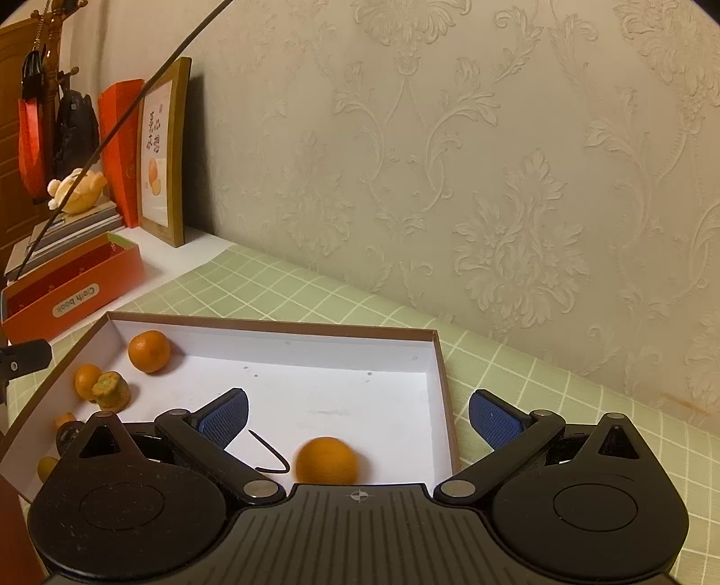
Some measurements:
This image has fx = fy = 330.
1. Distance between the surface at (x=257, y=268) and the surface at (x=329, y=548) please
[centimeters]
42.1
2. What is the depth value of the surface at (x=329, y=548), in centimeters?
4.3
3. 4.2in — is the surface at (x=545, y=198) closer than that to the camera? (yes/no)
No
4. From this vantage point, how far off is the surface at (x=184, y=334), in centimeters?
28.2
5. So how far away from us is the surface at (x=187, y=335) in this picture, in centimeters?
28.2
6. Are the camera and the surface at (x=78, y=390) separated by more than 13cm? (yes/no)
Yes
